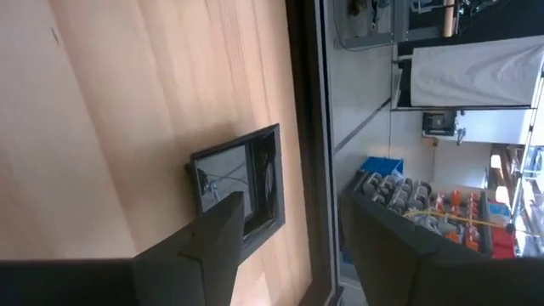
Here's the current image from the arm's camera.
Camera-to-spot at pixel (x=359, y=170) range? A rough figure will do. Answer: About 320 cm from the camera.
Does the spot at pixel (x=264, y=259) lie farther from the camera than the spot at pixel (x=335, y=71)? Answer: nope
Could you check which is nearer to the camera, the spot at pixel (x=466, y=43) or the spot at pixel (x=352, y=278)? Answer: The spot at pixel (x=352, y=278) is closer.
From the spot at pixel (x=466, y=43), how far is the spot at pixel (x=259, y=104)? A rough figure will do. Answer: Around 418 cm, point to point.
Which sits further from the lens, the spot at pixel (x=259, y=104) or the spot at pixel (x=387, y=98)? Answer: Probably the spot at pixel (x=387, y=98).
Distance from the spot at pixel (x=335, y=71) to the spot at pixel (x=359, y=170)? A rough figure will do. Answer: It's about 133 cm.
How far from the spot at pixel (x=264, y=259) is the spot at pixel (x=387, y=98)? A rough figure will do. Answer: I get 419 cm.
